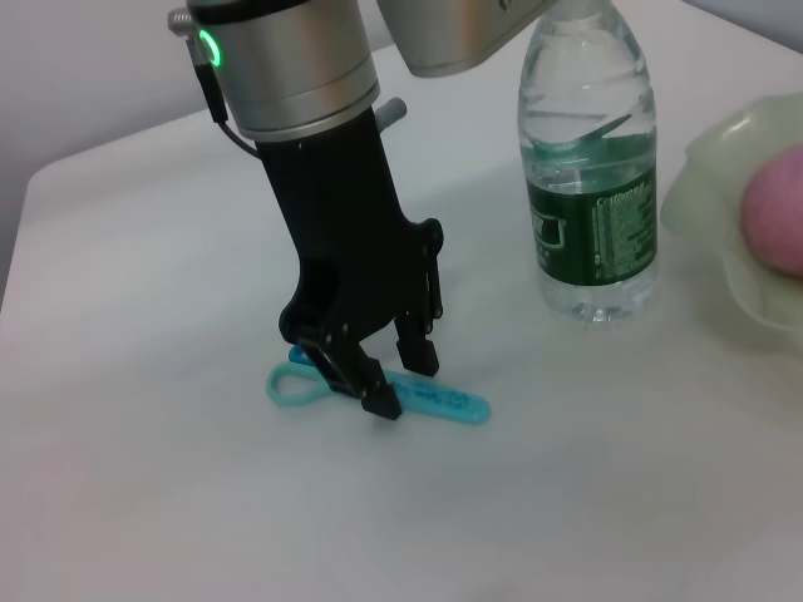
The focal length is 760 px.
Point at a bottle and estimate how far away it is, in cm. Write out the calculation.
Pixel: (586, 103)
Opposite edges: (524, 161), (656, 160)
Span in the image = sqrt((656 - 524)^2 + (161 - 160)^2) = 132 px
Real span ≈ 5.7 cm
Distance = focal length * real span / span in the image = 760 * 5.7 / 132 = 32.8 cm
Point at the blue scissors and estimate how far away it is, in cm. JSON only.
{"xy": [419, 395], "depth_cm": 36.6}
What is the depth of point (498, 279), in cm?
43.2
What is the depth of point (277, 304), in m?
0.460
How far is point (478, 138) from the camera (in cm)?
56.1
